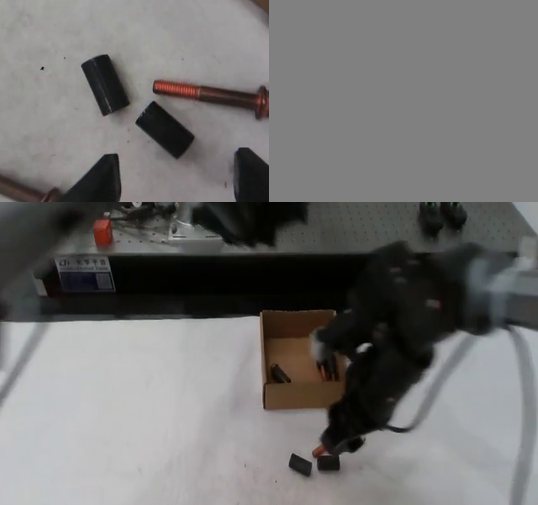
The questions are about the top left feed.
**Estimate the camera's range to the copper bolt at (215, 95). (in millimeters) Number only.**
159

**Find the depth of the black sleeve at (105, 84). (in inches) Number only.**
6

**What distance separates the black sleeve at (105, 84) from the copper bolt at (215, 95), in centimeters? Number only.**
6

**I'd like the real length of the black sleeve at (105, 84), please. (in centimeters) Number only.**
3

